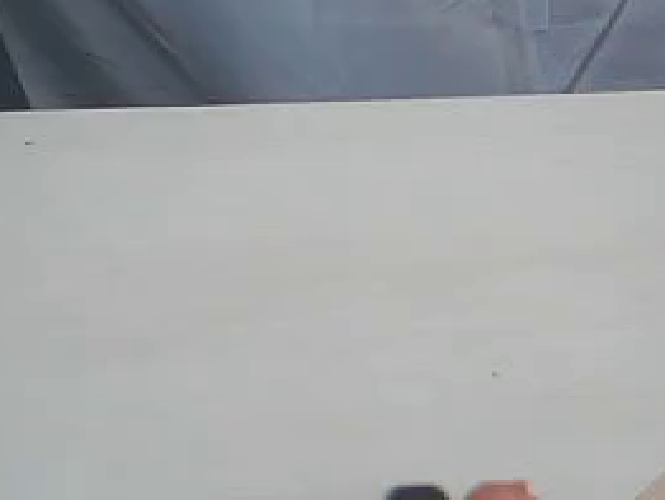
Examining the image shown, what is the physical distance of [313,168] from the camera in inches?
24.83

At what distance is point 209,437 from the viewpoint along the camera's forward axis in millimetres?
450

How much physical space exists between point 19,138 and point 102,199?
0.304ft

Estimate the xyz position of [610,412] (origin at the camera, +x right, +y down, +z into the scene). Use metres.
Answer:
(0.101, 0.059, 0.446)

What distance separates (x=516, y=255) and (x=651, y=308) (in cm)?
6.9

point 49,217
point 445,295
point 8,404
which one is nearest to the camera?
point 8,404

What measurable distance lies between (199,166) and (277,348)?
0.172 metres

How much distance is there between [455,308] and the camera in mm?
512

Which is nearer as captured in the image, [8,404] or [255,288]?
[8,404]

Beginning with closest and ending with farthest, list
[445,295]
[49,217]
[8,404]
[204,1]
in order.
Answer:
[8,404] < [445,295] < [49,217] < [204,1]

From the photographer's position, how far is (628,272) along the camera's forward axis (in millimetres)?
526

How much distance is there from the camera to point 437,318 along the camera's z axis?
505 millimetres

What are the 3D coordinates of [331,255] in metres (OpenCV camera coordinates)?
(0.000, 0.002, 0.555)

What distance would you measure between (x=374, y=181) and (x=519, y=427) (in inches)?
8.07

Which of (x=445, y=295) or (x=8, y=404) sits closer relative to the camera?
(x=8, y=404)

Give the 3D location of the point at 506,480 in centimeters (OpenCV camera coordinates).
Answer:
(5.8, 7.8, 41.7)

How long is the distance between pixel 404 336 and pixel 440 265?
5.7 centimetres

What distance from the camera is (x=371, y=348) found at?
49.1cm

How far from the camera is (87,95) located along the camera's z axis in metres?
1.015

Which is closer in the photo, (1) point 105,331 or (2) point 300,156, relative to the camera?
(1) point 105,331

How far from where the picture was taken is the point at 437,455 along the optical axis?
0.433m

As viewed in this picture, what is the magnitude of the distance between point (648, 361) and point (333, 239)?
16.2cm

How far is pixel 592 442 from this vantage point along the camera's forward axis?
432 mm
